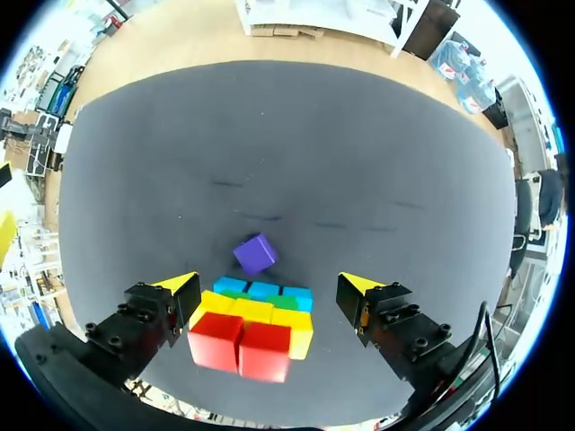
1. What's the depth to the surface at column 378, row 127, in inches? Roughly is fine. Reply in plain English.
The range from the camera to the surface at column 378, row 127 is 7in.
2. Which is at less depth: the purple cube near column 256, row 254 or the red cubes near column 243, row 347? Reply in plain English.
Of the red cubes near column 243, row 347 and the purple cube near column 256, row 254, the one nearer the lens is the red cubes.
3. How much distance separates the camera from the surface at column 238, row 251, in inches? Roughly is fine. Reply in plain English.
From the look of it, the surface at column 238, row 251 is 7in from the camera.
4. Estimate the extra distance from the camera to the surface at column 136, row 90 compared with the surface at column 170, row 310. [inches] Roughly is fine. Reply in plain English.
From the viewpoint, the surface at column 136, row 90 is farther than the surface at column 170, row 310 by approximately 7in.
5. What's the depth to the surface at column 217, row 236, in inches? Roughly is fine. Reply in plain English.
The range from the camera to the surface at column 217, row 236 is 8in.
